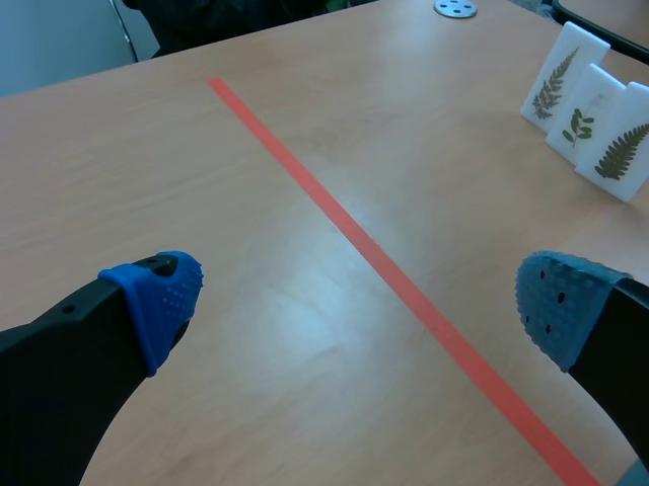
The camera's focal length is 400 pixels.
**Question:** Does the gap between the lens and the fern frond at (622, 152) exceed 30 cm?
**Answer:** Yes

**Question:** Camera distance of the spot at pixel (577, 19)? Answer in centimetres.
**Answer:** 70.1 cm

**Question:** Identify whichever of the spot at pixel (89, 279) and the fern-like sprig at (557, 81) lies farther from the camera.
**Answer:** The fern-like sprig at (557, 81)

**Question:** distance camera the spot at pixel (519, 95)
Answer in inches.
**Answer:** 20.3 in

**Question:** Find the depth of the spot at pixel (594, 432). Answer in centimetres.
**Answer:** 27.6 cm

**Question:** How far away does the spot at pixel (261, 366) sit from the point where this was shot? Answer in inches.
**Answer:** 11.8 in

